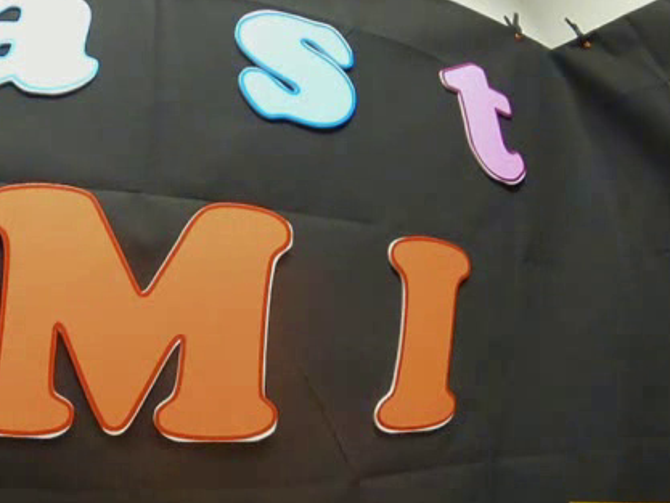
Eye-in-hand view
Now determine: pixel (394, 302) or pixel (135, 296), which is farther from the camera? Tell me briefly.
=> Pixel (394, 302), it's more distant.
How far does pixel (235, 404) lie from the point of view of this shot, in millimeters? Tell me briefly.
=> The camera is 569 mm from pixel (235, 404).
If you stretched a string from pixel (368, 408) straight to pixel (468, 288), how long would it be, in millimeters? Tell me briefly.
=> That's roughly 252 mm.
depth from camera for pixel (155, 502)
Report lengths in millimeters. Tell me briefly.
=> About 512 mm from the camera.
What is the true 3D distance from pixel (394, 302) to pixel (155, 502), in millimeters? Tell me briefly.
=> Just about 423 mm.
